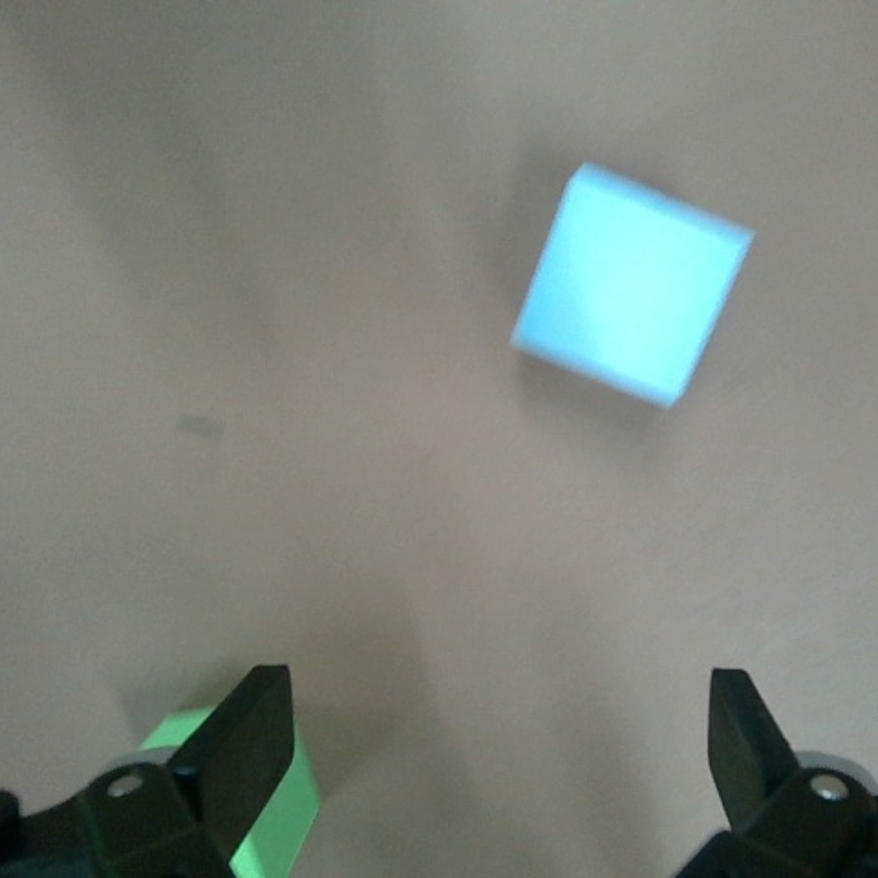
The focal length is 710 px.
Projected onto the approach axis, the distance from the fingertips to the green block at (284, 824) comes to 13.1 cm.
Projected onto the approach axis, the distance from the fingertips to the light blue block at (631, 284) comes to 7.9 cm.
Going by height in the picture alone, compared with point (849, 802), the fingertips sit higher.
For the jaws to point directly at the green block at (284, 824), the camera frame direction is down.
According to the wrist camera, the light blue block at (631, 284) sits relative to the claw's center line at 10.9 cm up.
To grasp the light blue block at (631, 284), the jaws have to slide right.
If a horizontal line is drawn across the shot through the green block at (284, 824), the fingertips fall above it.
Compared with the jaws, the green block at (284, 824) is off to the left.
